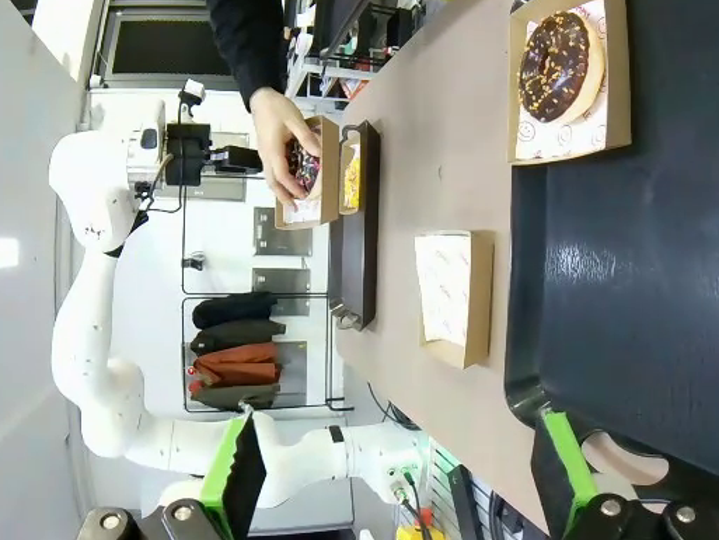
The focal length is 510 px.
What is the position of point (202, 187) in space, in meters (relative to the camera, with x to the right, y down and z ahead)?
(-1.318, -0.695, 4.100)

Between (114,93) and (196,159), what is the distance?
400.5cm

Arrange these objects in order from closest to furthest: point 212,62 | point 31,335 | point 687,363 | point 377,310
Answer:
point 687,363, point 377,310, point 31,335, point 212,62

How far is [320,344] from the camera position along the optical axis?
436.2 centimetres

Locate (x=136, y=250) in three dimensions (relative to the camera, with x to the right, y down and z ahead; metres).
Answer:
(-1.849, -0.170, 3.950)

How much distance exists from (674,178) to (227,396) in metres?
4.023

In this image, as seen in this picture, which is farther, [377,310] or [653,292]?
[377,310]

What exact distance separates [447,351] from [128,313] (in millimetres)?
3918

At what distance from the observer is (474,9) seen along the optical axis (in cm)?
55.2

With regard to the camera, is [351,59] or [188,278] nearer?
[351,59]

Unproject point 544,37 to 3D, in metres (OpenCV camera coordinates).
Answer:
(0.148, -0.190, 0.365)

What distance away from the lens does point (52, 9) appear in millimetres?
3203

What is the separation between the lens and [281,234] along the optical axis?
4.277 metres

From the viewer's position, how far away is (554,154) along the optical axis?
0.369 meters

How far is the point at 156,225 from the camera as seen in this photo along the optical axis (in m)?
4.000

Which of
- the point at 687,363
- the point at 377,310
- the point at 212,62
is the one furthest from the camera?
the point at 212,62

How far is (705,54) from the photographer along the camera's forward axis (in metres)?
0.245

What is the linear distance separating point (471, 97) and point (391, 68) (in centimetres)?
32.6

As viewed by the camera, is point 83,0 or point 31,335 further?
point 83,0

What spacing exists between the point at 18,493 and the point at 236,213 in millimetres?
2748

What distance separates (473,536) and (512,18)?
0.795 metres

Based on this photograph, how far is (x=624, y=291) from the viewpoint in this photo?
326 mm

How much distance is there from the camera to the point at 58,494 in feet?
9.955
